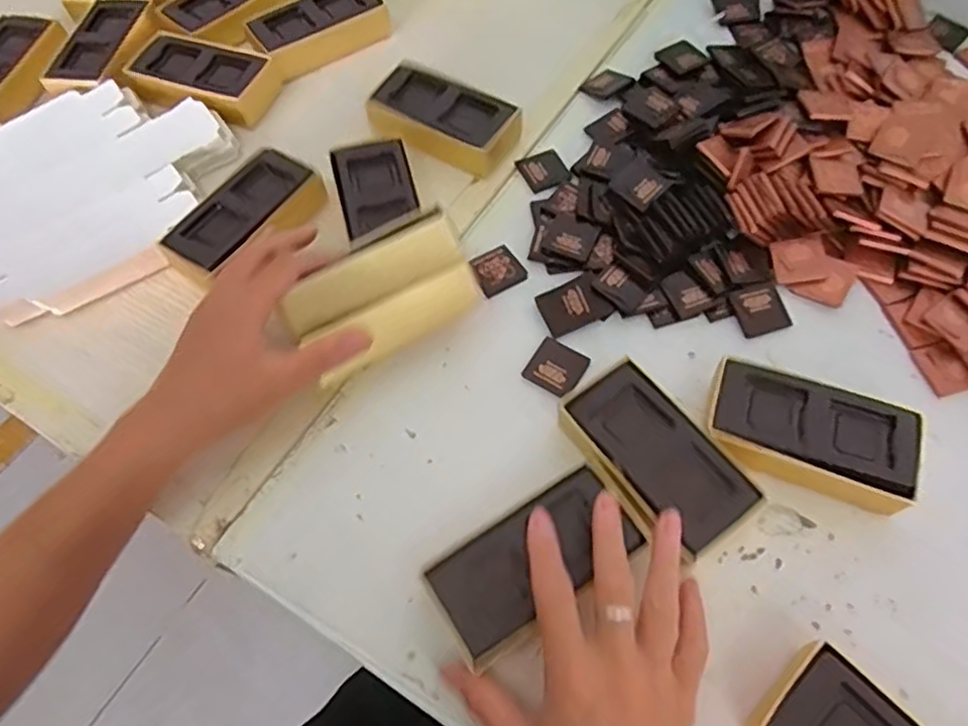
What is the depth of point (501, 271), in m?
0.468
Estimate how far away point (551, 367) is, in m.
0.430
